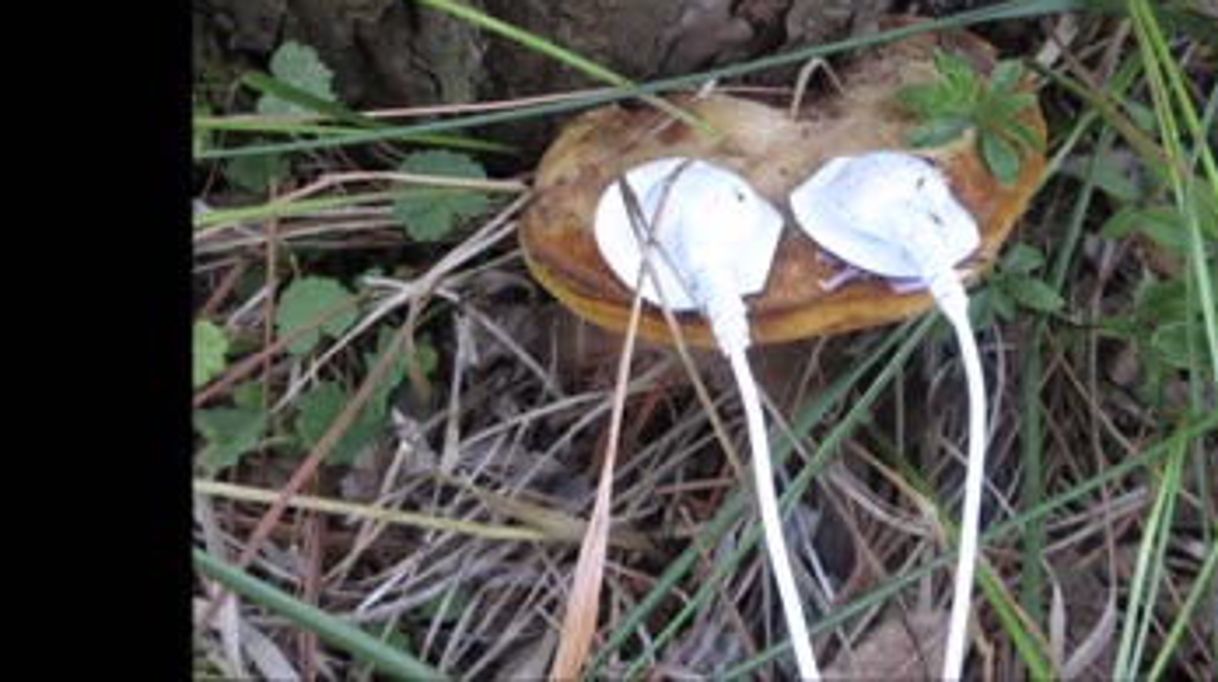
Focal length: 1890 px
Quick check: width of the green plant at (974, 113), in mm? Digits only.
36
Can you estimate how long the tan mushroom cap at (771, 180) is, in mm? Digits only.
138
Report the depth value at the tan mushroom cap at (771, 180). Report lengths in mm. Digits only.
482
